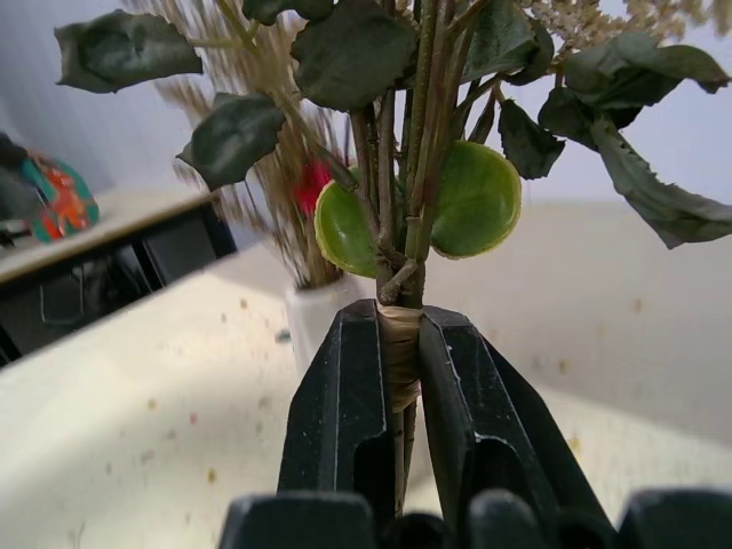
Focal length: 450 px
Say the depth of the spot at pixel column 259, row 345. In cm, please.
It's about 50.4 centimeters away.

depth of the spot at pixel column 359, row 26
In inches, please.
It's about 3.4 inches away.

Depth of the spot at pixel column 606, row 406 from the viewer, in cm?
It's 31.9 centimeters away.

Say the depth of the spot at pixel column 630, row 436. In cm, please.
Maybe 29.4 centimeters.

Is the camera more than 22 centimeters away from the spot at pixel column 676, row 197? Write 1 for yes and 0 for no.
0

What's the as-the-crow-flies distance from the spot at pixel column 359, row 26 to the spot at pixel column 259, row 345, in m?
Just about 0.452 meters.

